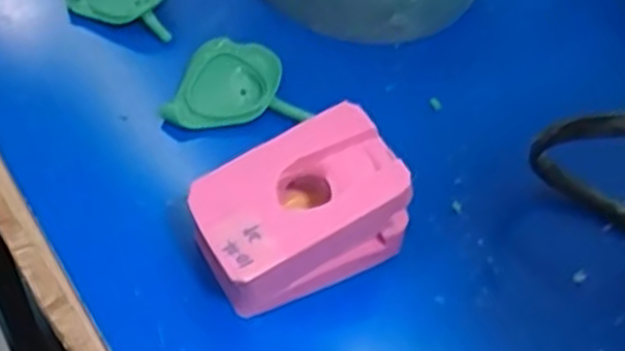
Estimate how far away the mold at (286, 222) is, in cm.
28.9
